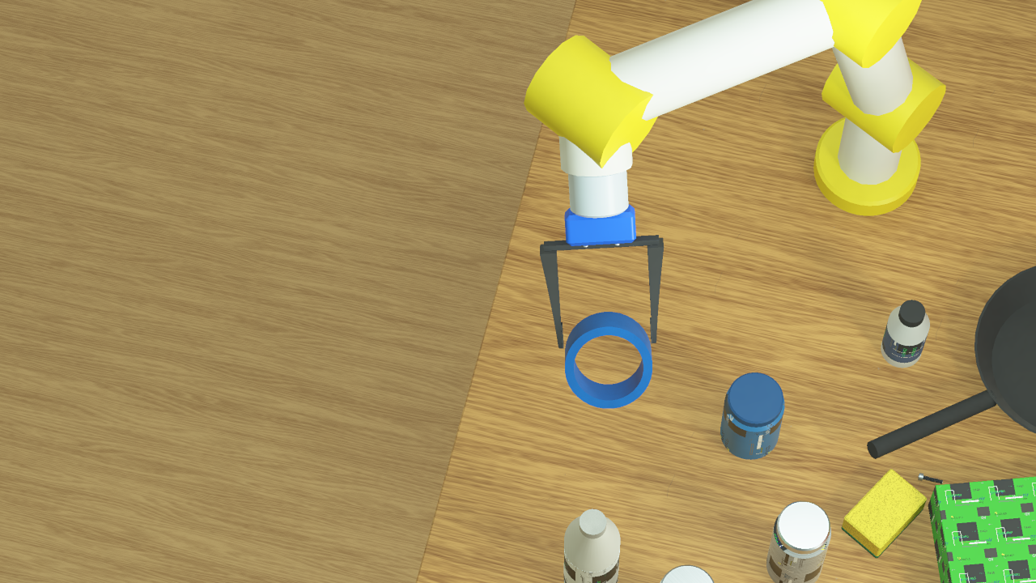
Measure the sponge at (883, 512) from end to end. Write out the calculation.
Actual size ≈ 9.3 cm
Edge pixels: (856, 542), (910, 485)
Size in pixels = √((910 - 856)² + (542 - 485)²) = 79 px
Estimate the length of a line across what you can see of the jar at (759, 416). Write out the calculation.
Actual size ≈ 6.8 cm
Edge pixels: (723, 410), (781, 421)
Size in pixels = √((781 - 723)² + (421 - 410)²) = 59 px
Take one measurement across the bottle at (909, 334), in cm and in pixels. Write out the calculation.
Actual size ≈ 4.7 cm
Edge pixels: (886, 327), (925, 339)
Size in pixels = √((925 - 886)² + (339 - 327)²) = 41 px
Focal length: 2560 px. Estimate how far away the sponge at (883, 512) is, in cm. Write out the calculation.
Distance = focal length · actual size / size in pixels = 2560 · 9.3 / 79 = 301.4 cm
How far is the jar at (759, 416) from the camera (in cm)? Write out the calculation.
Distance = focal length · actual size / size in pixels = 2560 · 6.8 / 59 = 295.1 cm
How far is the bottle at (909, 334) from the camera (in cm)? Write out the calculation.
Distance = focal length · actual size / size in pixels = 2560 · 4.7 / 41 = 293.5 cm
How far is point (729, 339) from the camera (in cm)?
311.4
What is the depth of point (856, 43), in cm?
264.4
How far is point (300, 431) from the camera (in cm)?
373.4
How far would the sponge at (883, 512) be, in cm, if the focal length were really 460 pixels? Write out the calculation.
Distance = focal length · actual size / size in pixels = 460 · 9.3 / 79 = 54.2 cm
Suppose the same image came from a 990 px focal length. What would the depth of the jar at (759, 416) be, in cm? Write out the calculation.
Distance = focal length · actual size / size in pixels = 990 · 6.8 / 59 = 114.1 cm
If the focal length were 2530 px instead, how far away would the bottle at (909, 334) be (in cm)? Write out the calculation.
Distance = focal length · actual size / size in pixels = 2530 · 4.7 / 41 = 290.0 cm
